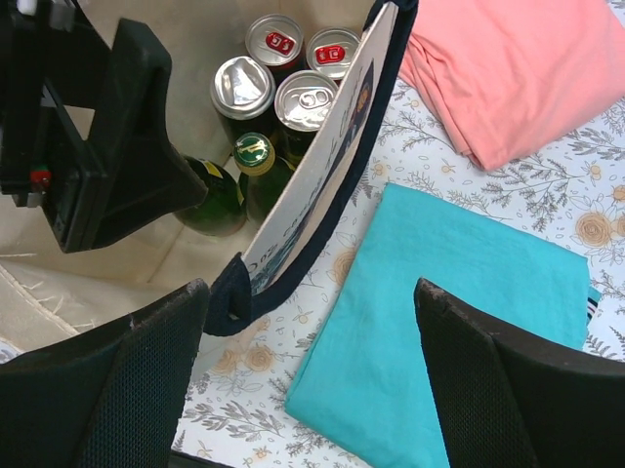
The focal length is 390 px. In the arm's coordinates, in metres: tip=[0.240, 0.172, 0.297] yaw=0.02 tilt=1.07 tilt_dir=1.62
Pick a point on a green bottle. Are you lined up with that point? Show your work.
Green bottle: pixel (218, 216)
Going straight down, the gripper lands at: (324, 304)
Gap right in the image ≈ -0.099 m
Gap up in the image ≈ 0.080 m
Image right, in the arm's axes = (cos(yaw), sin(yaw)) = (cos(0.02), sin(0.02)) = (1.000, 0.020)
Image up, in the arm's axes = (-sin(yaw), cos(yaw)) = (-0.020, 1.000)
Move = gap right * image right + gap up * image up = -0.099 * (1.000, 0.020) + 0.080 * (-0.020, 1.000) = (-0.101, 0.078) m
Target = tip + move = (0.240, 0.172) + (-0.101, 0.078) = (0.139, 0.250) m
Length of the move = sqrt((-0.101)^2 + 0.078^2) = 0.128 m
Lined up (within 0.02 m)? 0.128 >= 0.02, so no
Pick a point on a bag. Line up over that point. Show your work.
Bag: pixel (57, 294)
Going straight down, the gripper lands at: (324, 304)
Gap right in the image ≈ -0.151 m
Gap up in the image ≈ -0.001 m
Image right, in the arm's axes = (cos(yaw), sin(yaw)) = (cos(0.02), sin(0.02)) = (1.000, 0.020)
Image up, in the arm's axes = (-sin(yaw), cos(yaw)) = (-0.020, 1.000)
Move = gap right * image right + gap up * image up = -0.151 * (1.000, 0.020) + (-0.001) * (-0.020, 1.000) = (-0.151, -0.004) m
Target = tip + move = (0.240, 0.172) + (-0.151, -0.004) = (0.089, 0.168) m
Length of the move = sqrt((-0.151)^2 + (-0.004)^2) = 0.151 m
Lined up before the move (within 0.02 m)? 0.151 >= 0.02, so no
